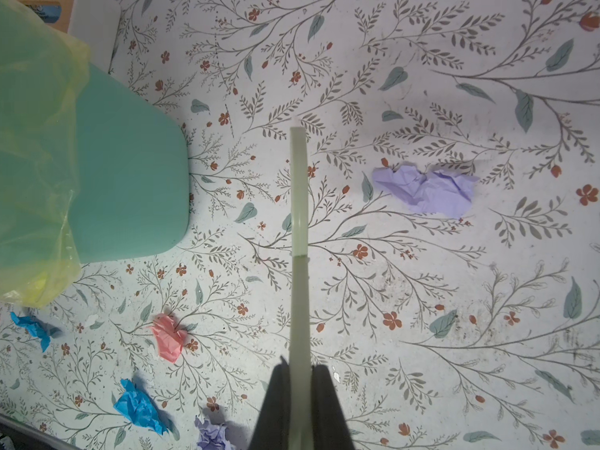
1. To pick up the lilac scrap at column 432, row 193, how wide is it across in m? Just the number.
0.037
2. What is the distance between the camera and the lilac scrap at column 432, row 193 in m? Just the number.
0.263
